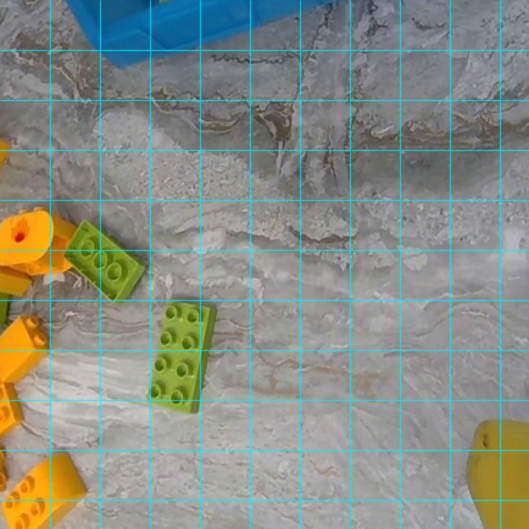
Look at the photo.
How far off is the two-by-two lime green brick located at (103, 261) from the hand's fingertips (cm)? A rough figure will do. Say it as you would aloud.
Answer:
thirty-one centimetres
